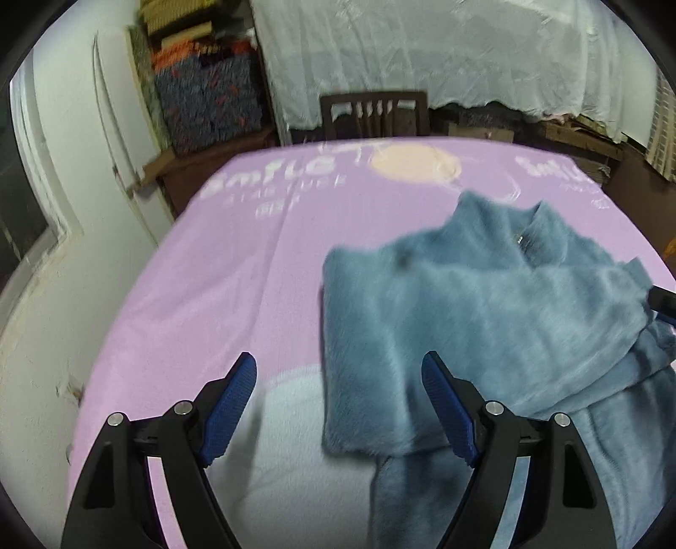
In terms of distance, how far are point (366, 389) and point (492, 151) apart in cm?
53.5

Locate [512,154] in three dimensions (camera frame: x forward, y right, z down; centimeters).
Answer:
(41.5, 37.1, -28.2)

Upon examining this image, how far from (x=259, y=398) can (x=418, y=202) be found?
277mm

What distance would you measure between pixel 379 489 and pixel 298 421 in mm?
65

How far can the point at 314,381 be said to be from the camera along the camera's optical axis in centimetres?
16.2

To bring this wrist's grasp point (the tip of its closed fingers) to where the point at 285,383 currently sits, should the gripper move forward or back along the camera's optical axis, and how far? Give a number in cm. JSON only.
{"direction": "forward", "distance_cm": 3.3}

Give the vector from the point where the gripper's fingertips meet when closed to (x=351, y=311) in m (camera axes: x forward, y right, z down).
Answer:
(0.032, 0.008, -0.019)

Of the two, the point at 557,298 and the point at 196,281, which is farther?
the point at 196,281

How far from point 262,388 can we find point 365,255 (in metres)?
0.12

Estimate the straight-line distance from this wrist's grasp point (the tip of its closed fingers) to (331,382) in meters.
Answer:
0.02

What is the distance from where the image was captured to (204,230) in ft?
1.03

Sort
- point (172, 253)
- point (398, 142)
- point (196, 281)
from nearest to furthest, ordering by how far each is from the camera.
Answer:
point (196, 281) → point (172, 253) → point (398, 142)

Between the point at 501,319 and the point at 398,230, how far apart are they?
148 millimetres

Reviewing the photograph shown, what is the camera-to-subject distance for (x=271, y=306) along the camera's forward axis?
0.697ft

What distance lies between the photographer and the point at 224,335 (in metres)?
0.20

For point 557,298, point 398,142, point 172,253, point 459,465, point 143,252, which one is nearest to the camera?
point 459,465

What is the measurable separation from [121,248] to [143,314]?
3.152 ft

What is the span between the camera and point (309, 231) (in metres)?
0.28

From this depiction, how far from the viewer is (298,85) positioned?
0.73 metres

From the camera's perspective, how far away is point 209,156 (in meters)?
0.94

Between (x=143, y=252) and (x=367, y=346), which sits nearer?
(x=367, y=346)

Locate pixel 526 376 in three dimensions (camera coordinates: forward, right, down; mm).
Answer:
(119, 112, 53)

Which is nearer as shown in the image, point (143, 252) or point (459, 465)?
point (459, 465)

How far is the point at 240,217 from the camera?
12.72 inches

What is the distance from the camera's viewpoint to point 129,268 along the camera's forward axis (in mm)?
874

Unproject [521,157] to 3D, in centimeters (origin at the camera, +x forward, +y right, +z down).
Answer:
(40.9, 39.4, -27.8)

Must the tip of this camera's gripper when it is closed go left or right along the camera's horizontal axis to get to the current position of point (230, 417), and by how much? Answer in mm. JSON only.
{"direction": "left", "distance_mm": 39}
